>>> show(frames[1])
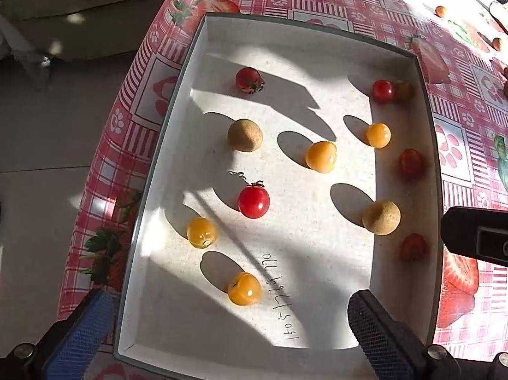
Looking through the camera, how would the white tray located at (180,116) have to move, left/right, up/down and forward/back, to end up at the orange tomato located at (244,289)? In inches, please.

right by 1.9 inches, down by 4.9 inches and back by 1.7 inches

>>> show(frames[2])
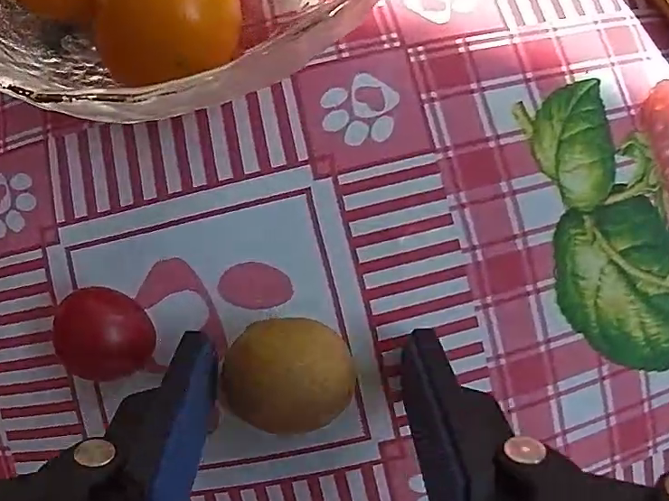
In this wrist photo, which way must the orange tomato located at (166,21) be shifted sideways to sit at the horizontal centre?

right

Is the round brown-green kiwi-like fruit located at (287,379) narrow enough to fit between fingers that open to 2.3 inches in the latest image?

yep

